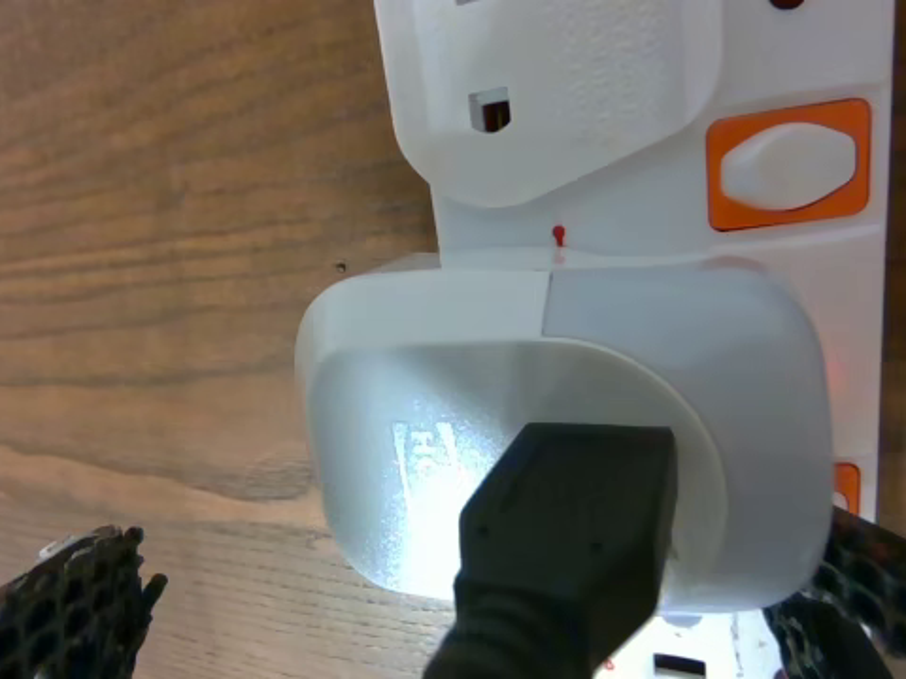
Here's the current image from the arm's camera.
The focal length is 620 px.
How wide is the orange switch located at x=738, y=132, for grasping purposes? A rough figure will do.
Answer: Close to 0.02 metres.
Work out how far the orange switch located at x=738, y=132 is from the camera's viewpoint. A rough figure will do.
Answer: About 0.08 metres.
